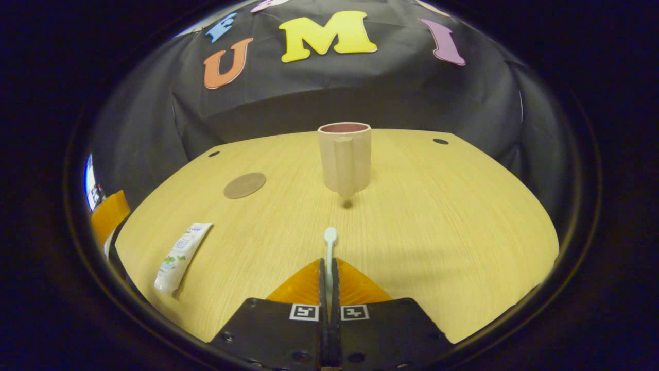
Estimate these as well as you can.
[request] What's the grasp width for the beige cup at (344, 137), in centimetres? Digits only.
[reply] 7.1
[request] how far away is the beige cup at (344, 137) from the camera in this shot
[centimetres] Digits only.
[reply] 18.8
